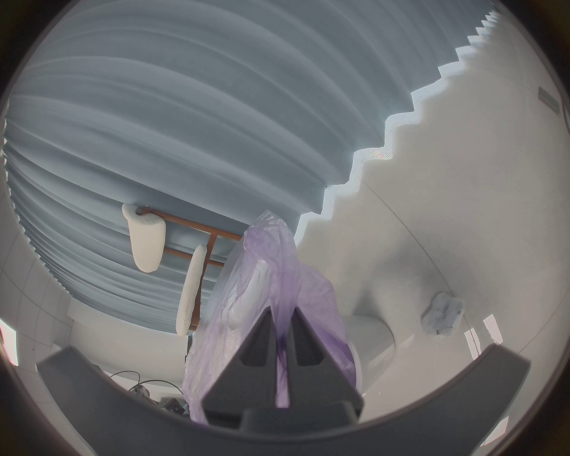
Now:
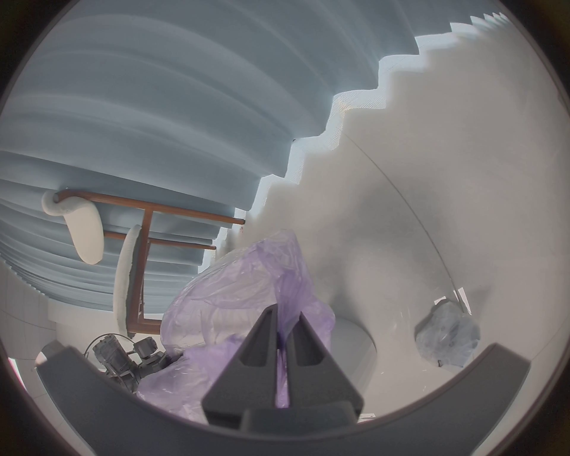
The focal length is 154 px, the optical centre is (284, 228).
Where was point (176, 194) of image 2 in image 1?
[235, 223]
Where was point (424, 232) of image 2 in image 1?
[419, 246]
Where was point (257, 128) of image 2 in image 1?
[302, 180]
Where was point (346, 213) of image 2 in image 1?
[366, 239]
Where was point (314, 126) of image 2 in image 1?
[340, 176]
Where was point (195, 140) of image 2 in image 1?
[258, 186]
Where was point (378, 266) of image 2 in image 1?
[389, 273]
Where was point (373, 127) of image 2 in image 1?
[382, 176]
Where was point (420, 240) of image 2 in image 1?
[416, 251]
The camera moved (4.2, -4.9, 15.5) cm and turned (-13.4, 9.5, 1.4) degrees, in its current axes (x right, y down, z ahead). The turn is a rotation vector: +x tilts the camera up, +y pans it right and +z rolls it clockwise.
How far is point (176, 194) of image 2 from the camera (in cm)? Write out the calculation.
In image 1: (235, 223)
Lens distortion: too large to triangulate
Depth by eye ~ 46.8 cm
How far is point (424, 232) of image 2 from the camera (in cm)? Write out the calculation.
In image 1: (419, 246)
Lens distortion: too large to triangulate
Depth by eye ~ 21.3 cm
